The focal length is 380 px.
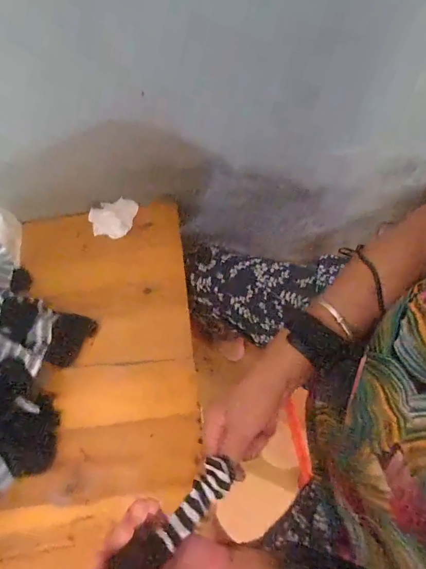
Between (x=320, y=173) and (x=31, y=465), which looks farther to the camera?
(x=320, y=173)

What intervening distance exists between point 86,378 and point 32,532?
0.206 metres

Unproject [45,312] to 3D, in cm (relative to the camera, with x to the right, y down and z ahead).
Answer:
(-25.4, 4.2, 57.3)

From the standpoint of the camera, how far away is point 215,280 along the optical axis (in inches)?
22.88

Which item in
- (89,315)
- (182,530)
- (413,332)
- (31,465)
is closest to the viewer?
(413,332)

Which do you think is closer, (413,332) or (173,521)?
(413,332)

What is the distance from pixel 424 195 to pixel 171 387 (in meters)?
0.589

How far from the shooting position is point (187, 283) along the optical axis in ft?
2.015

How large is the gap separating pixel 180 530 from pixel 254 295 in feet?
1.046

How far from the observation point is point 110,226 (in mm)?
623

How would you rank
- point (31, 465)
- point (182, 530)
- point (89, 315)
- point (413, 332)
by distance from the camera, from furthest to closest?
point (89, 315), point (31, 465), point (182, 530), point (413, 332)

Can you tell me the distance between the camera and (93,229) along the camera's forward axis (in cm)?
62.6

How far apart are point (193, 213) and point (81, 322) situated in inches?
11.14

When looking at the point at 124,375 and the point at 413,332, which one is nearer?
the point at 413,332

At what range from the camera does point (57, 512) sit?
1.673ft

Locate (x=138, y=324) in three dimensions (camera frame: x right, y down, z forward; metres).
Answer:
(-0.115, 0.062, 0.582)

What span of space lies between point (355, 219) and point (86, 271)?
568 millimetres

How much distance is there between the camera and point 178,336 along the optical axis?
57.2 centimetres

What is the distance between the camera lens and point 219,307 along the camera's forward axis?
0.607m

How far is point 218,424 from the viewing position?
0.368 meters

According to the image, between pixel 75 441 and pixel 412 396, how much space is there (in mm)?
451

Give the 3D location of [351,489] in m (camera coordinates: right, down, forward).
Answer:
(0.131, 0.193, 0.356)

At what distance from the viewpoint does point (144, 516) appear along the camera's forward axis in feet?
1.041
